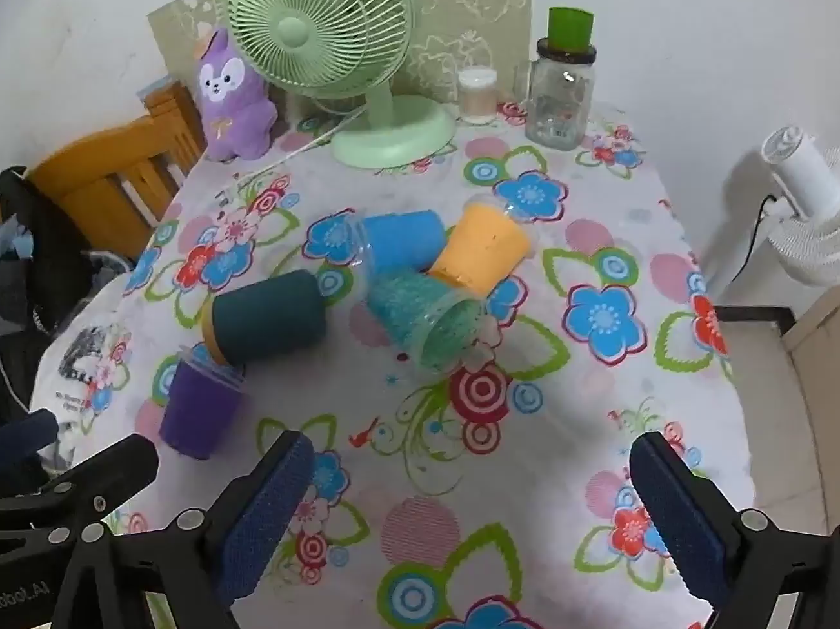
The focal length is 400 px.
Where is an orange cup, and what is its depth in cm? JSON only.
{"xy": [490, 239], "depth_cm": 32.4}
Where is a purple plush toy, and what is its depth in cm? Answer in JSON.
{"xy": [239, 117], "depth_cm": 44.6}
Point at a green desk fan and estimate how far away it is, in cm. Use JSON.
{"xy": [321, 12], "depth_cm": 25.2}
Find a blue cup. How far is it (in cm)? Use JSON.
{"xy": [390, 242], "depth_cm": 32.5}
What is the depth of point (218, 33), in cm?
37.6
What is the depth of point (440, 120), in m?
0.49
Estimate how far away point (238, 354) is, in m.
0.31
